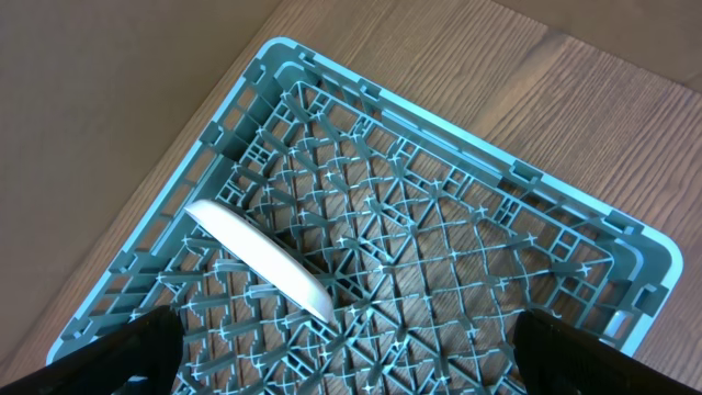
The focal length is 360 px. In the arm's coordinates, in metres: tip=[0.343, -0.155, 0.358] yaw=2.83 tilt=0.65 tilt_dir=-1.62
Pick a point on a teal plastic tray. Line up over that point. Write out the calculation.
Teal plastic tray: pixel (444, 237)
Where the gripper would land: (403, 280)
Offset right in the image: about 0.051 m
Offset up in the image: about 0.052 m
Image right, in the arm's axes = (cos(yaw), sin(yaw)) = (cos(2.83), sin(2.83)) = (-0.952, 0.307)
Image up, in the arm's axes = (-sin(yaw), cos(yaw)) = (-0.307, -0.952)
Move = offset right * image right + offset up * image up = 0.051 * (-0.952, 0.307) + 0.052 * (-0.307, -0.952) = (-0.065, -0.034) m
Target = tip + move = (0.343, -0.155) + (-0.065, -0.034) = (0.278, -0.189) m
Distance to move = sqrt((-0.065)^2 + (-0.034)^2) = 0.073 m
Already lined up (within 0.02 m)? 0.073 >= 0.02, so no
